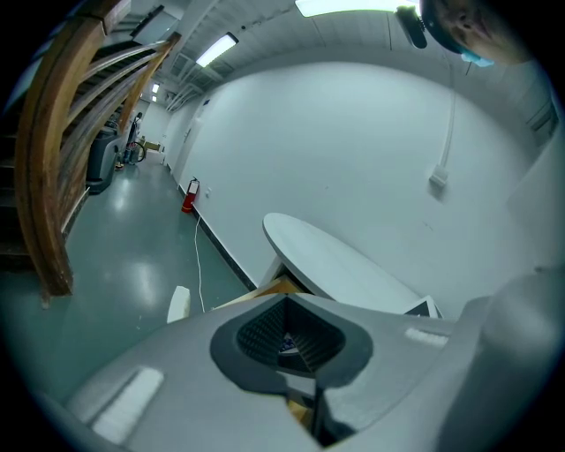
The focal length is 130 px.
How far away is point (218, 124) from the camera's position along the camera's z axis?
1.428 m

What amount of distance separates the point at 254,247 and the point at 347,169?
2.711 feet

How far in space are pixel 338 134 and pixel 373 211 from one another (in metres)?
0.517

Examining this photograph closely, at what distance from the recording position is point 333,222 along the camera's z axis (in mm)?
716

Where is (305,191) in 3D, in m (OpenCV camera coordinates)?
(0.136, -0.230, 0.803)

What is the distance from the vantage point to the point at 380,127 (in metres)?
0.560

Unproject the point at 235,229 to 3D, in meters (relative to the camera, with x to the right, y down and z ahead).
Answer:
(-0.427, 0.017, 1.126)

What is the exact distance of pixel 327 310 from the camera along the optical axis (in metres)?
0.076

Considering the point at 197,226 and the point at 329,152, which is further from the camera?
the point at 197,226

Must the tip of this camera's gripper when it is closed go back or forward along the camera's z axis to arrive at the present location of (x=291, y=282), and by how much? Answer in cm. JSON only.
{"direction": "forward", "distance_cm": 24.8}

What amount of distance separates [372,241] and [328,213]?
0.911 ft

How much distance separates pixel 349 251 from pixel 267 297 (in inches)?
20.34

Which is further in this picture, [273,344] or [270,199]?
[270,199]

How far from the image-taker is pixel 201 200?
147.0 centimetres

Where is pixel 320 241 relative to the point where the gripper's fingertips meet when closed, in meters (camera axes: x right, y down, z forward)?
(0.110, -0.010, 0.306)

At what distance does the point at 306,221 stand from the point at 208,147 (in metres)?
1.696

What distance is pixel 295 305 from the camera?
92mm

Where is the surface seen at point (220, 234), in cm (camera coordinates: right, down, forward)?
(-63.1, 6.3, 124.3)

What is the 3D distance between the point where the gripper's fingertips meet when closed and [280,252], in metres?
0.105

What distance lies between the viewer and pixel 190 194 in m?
1.445

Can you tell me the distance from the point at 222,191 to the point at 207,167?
55.5cm

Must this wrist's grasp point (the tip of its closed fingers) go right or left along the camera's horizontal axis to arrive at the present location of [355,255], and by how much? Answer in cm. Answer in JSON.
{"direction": "right", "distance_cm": 29.0}

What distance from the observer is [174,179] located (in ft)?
7.280

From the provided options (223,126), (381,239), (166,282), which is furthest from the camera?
(223,126)

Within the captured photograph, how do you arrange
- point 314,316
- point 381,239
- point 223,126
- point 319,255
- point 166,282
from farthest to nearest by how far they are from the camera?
1. point 223,126
2. point 166,282
3. point 381,239
4. point 319,255
5. point 314,316

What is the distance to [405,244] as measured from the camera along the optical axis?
1.713 feet
